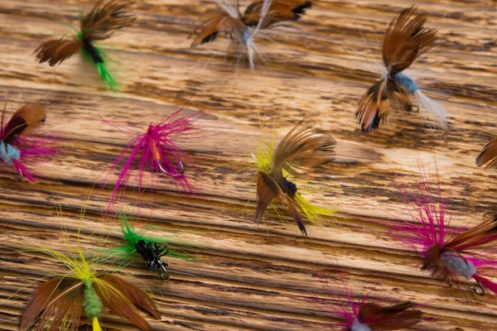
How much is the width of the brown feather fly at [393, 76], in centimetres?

I'd put it at 1.4 centimetres.

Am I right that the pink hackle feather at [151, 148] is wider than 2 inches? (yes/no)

no

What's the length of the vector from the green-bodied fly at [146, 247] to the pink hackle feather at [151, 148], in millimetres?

20 millimetres

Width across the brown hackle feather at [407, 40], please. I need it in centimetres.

It measures about 0.9 centimetres.

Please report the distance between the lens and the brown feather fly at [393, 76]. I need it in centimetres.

I'd say 15.6 centimetres.

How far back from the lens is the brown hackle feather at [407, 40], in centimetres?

Depth: 15.4 centimetres.

